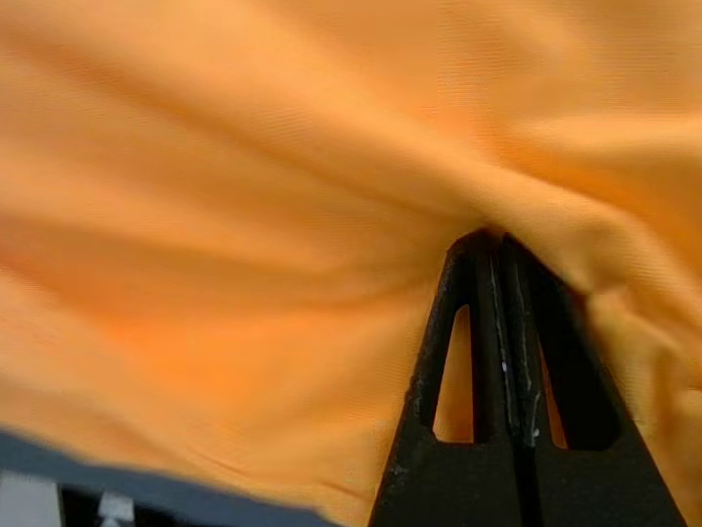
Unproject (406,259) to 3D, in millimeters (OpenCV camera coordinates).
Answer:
(11, -1, 126)

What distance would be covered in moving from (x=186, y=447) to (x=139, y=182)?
59mm

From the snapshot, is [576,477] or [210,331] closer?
[576,477]

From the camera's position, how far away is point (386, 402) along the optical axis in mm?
129

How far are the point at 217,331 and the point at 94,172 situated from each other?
0.042 meters

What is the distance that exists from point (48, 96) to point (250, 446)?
0.269 ft

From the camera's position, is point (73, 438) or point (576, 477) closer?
point (576, 477)

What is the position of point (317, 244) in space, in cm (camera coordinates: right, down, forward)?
(-0.6, -0.4, 13.0)

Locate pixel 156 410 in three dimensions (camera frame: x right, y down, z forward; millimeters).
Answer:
(-43, 33, 149)

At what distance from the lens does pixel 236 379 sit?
0.476ft

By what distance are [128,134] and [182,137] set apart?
0.039 feet

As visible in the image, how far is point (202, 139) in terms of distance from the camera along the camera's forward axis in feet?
0.414

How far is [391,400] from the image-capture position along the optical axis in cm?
12.9

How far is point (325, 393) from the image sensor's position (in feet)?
0.442

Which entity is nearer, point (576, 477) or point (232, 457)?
point (576, 477)

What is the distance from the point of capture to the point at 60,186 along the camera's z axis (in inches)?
5.49

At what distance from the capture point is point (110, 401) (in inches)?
5.91

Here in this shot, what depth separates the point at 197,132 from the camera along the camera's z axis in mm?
125

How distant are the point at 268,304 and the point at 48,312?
0.175ft

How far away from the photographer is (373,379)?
0.130 metres

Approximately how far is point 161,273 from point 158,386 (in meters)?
0.027
